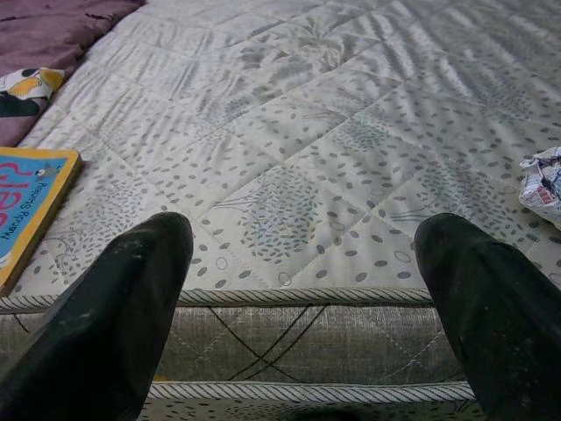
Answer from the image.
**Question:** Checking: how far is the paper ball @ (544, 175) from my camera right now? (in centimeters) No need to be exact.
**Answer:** Estimated at 26cm.

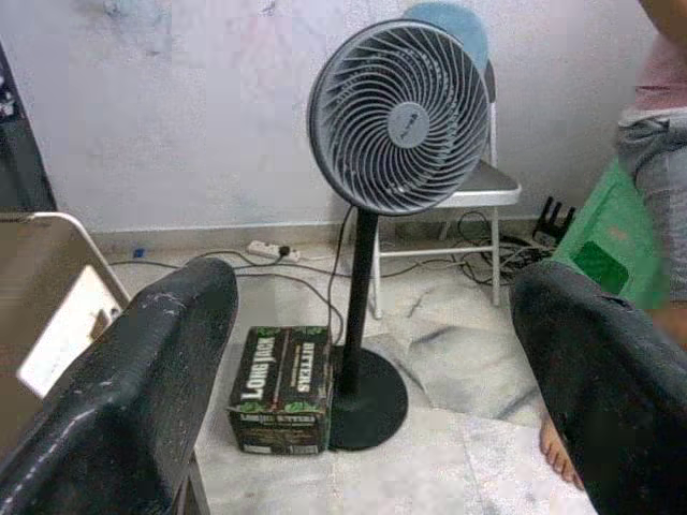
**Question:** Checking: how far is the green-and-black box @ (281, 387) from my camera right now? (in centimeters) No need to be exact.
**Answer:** Estimated at 85cm.

